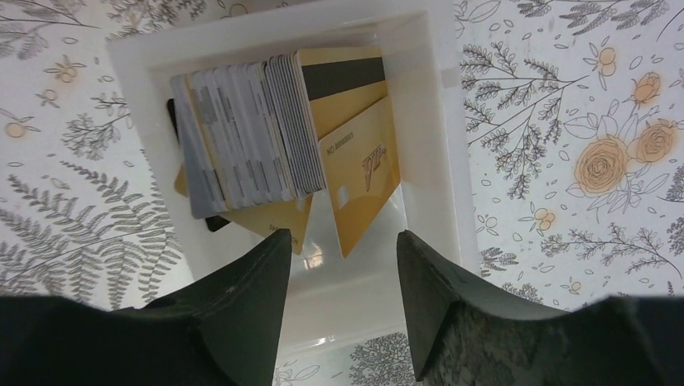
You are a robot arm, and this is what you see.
1. Report the depth value at the spot at pixel (291, 179). Report lengths in meters. Format: JSON
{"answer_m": 0.141}
2. Looking at this photo, would you say the spot at pixel (171, 40) is nearer to the camera than the spot at pixel (90, 280)? Format: JSON
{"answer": true}
3. The spot at pixel (536, 261) vs the spot at pixel (160, 236): is the first one nearer the camera? Format: JSON
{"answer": false}
4. Which one is more in the foreground, the spot at pixel (520, 312) or the spot at pixel (523, 107)? Format: JSON
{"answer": "spot at pixel (520, 312)"}
